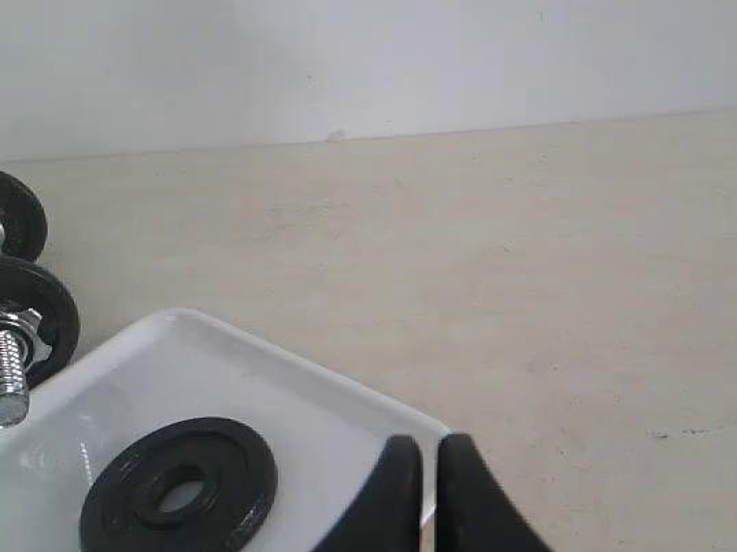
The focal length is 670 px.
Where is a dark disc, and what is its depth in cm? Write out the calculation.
Pixel: (29, 286)
Edges: (22, 260), (61, 369)
Apparent size = √((61 − 22)² + (369 − 260)²) = 116 px
Real size ≈ 7.4 cm
Distance from the camera = focal length × real size / apparent size = 670 × 7.4 / 116 = 42.7 cm
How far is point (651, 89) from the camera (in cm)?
62.3
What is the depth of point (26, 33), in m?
0.67
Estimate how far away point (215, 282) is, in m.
0.51
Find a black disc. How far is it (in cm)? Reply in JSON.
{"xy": [141, 544], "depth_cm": 30.7}
